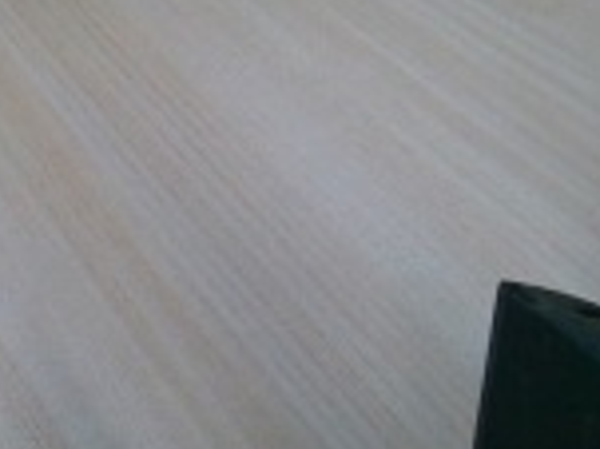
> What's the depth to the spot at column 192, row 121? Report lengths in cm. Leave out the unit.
16.5
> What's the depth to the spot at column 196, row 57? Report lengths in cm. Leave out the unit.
17.4
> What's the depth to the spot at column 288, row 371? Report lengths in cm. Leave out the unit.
13.8
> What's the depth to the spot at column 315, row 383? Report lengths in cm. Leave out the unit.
13.7
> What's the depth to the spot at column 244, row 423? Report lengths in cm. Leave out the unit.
13.3
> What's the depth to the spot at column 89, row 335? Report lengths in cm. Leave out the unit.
13.9
